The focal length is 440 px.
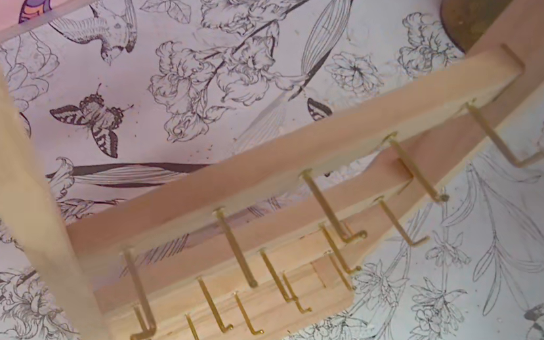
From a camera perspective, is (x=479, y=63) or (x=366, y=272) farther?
(x=366, y=272)

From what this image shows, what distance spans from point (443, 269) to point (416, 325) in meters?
0.061

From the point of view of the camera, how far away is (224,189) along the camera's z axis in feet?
0.570

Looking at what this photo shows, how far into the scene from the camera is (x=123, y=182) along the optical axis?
17.40 inches

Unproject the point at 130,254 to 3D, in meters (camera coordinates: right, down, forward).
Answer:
(-0.054, 0.030, 0.163)

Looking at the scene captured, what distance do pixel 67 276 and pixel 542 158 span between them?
54.3 cm

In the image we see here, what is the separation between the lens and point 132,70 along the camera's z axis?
0.503 meters

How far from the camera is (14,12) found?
495 mm

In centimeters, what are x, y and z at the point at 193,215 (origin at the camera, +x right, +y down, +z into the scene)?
(-3.0, 1.6, 16.9)

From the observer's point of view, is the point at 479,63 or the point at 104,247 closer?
the point at 104,247

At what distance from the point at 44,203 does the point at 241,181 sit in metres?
0.091

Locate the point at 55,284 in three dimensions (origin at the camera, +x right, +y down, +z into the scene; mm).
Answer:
(-75, 38, 141)

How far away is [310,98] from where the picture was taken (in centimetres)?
53.9

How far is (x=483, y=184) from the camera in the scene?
0.537 meters

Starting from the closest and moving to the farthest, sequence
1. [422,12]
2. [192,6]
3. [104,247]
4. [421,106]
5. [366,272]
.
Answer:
[104,247] → [421,106] → [366,272] → [192,6] → [422,12]

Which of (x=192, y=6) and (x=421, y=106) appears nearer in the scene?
(x=421, y=106)

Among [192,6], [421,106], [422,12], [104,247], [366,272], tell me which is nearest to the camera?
[104,247]

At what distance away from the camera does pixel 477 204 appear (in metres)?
0.525

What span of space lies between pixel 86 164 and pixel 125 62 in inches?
5.27

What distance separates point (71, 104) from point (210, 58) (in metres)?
0.171

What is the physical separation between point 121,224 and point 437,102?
138 millimetres

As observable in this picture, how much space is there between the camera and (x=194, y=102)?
0.503 meters

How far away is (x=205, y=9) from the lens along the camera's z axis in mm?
563
